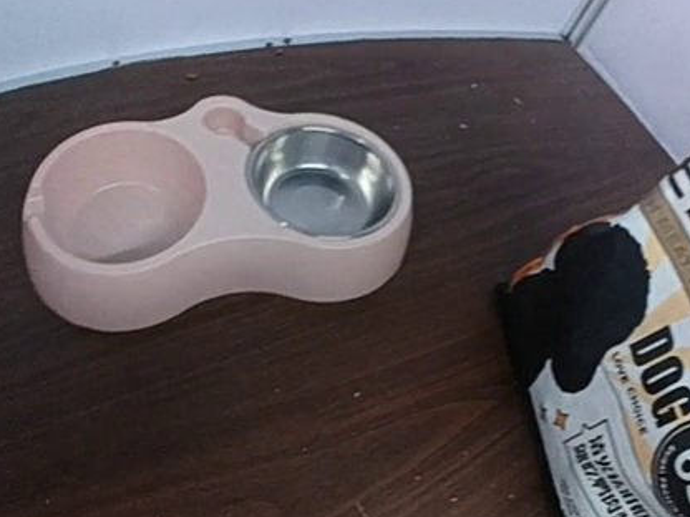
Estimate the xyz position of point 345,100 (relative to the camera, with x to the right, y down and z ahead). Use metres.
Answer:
(-0.002, -0.162, 0.558)

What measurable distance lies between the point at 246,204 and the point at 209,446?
0.540ft

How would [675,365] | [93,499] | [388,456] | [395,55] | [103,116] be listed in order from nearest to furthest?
[675,365] < [93,499] < [388,456] < [103,116] < [395,55]

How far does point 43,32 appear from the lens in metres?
0.470

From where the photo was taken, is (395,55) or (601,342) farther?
(395,55)

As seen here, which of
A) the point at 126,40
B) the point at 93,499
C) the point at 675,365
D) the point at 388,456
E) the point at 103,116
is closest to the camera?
the point at 675,365

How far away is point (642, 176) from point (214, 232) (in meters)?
0.537

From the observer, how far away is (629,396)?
28.1cm

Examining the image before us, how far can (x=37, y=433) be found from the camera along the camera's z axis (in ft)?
1.022

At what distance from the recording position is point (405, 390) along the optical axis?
391 millimetres

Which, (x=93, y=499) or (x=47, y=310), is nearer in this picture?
(x=93, y=499)

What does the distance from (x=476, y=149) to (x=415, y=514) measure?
0.375 m

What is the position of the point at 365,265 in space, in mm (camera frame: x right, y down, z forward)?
(15, 5, 408)

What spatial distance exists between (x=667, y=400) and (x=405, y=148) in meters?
0.355

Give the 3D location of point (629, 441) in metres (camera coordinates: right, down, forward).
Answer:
(0.160, 0.105, 0.276)

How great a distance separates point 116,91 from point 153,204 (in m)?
0.152

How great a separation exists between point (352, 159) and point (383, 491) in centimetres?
26.2

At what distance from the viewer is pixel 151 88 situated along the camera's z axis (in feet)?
1.662

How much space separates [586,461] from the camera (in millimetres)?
306

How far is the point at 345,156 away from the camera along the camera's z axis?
46.2 centimetres

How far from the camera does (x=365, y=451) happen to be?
358mm

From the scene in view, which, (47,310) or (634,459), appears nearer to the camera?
(634,459)

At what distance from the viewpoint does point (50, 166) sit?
0.366m
